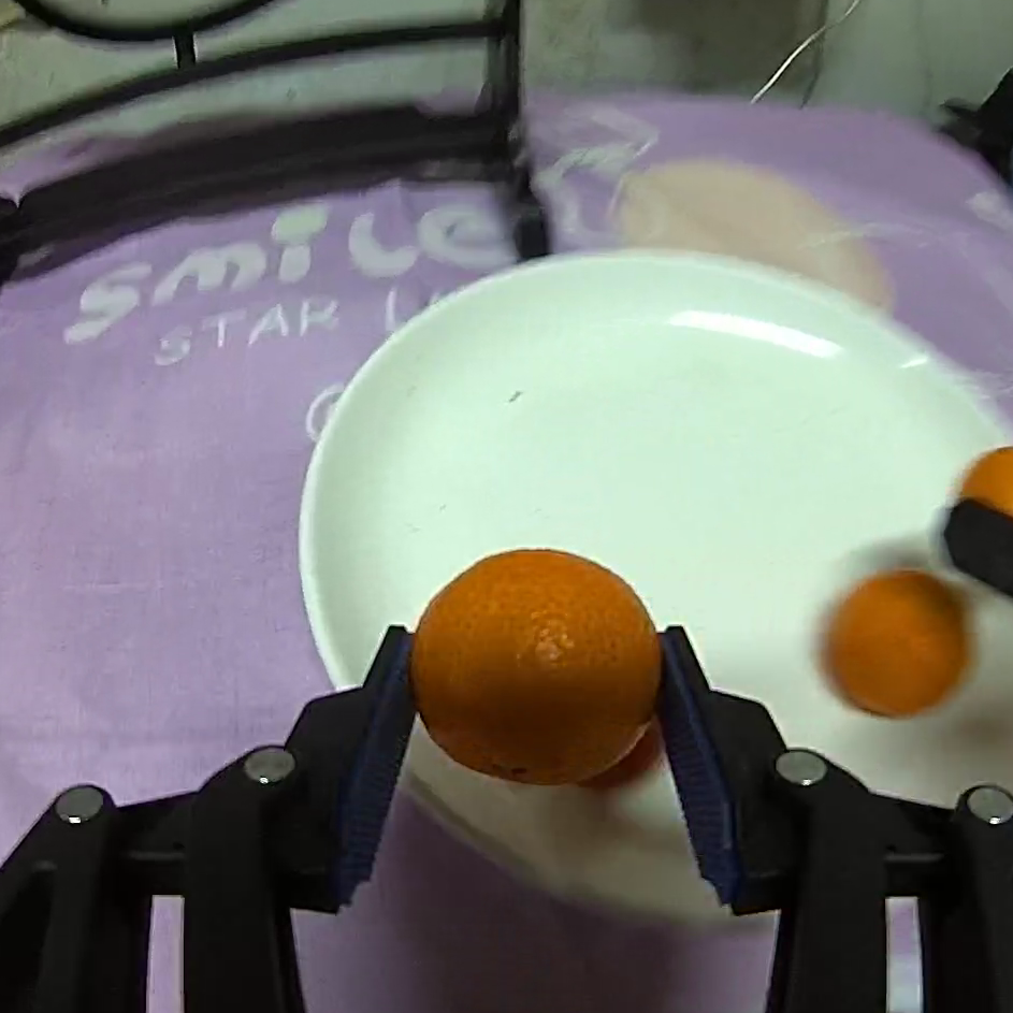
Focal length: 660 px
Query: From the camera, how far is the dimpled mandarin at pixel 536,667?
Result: Approximately 10.1 cm.
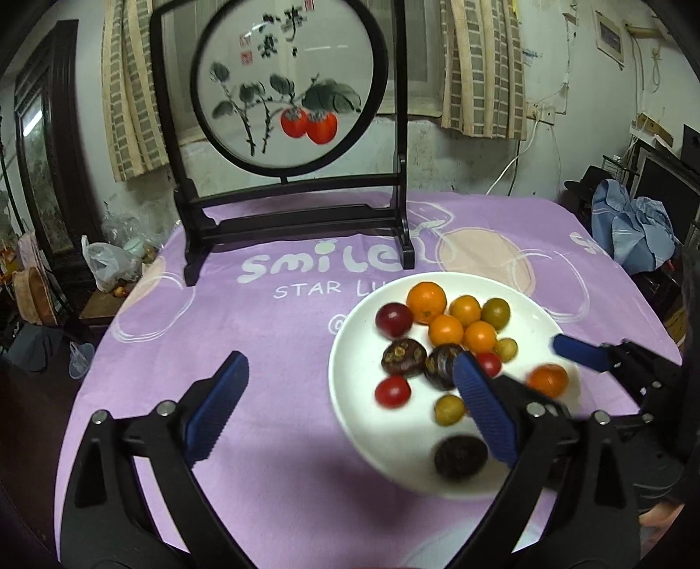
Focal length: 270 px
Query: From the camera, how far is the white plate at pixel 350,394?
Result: Approximately 21.5 cm.
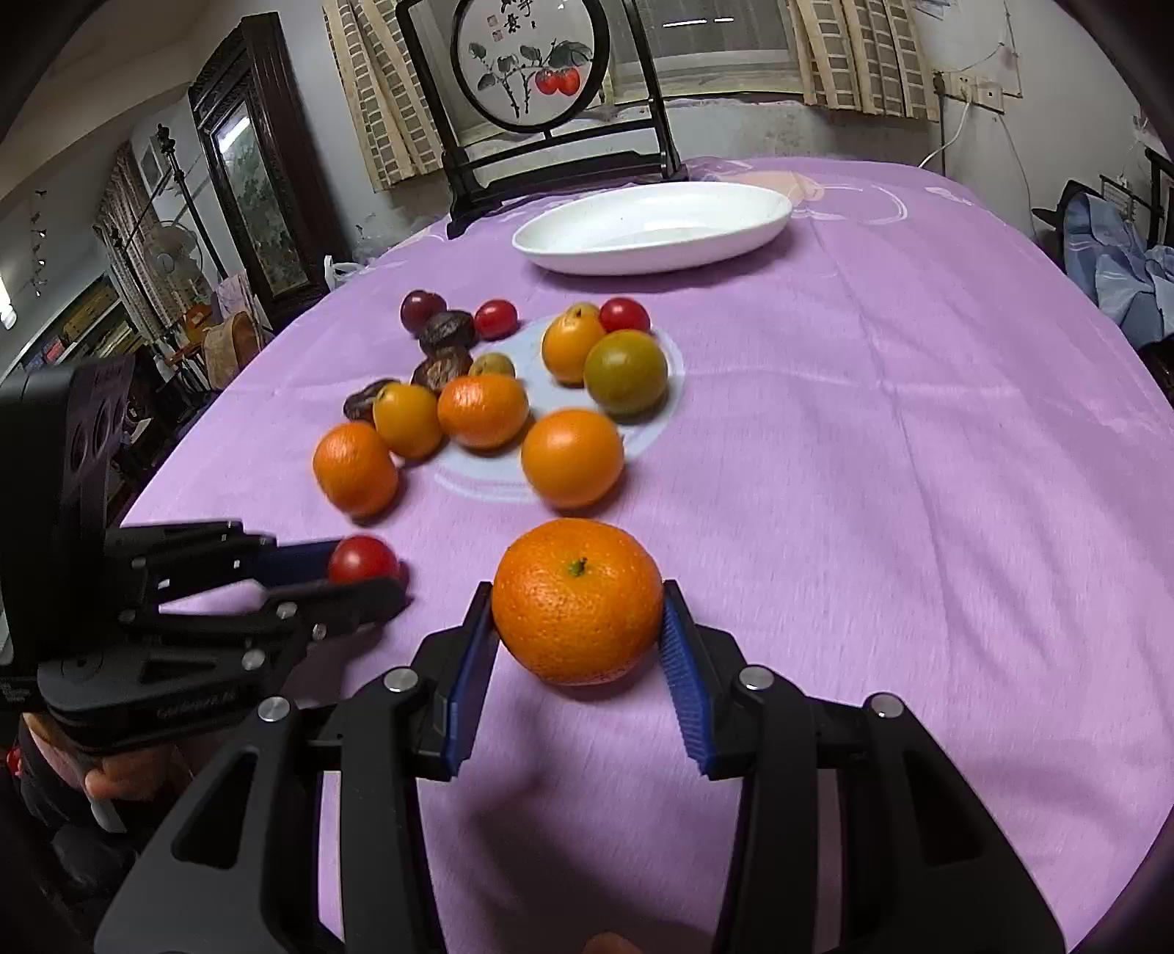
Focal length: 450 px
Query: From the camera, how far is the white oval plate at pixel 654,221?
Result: Approximately 40.1 cm.
